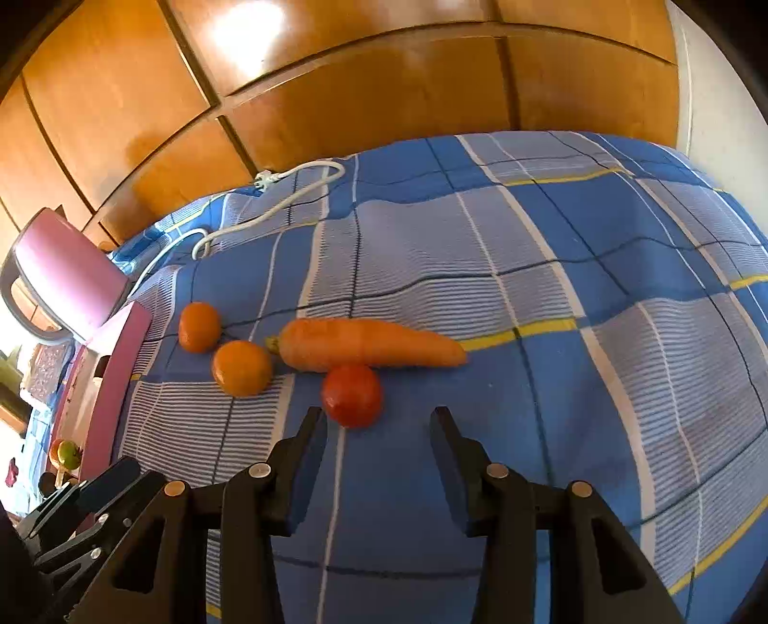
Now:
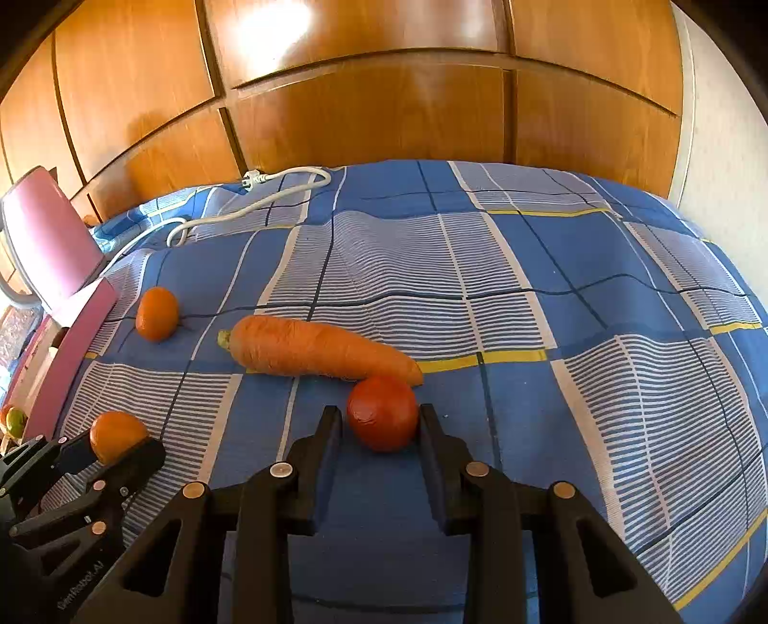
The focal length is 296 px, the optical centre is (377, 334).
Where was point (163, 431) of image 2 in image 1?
[224, 436]
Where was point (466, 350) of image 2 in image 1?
[502, 326]
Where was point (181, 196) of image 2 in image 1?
[195, 207]
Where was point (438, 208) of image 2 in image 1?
[455, 185]
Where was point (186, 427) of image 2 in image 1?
[247, 430]
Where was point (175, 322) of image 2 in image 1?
[218, 332]
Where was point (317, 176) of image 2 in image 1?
[330, 169]
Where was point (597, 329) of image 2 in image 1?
[620, 296]
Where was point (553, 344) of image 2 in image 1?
[582, 313]
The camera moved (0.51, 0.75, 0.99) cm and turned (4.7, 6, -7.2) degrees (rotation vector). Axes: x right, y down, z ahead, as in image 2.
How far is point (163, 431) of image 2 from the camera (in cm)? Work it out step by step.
Same point in image 1: (224, 436)
Lens distortion: too large to triangulate
Depth by eye: about 12.6 cm
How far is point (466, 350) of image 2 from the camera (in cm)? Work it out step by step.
Same point in image 1: (502, 326)
Lens distortion: too large to triangulate
Depth by eye: about 14.2 cm
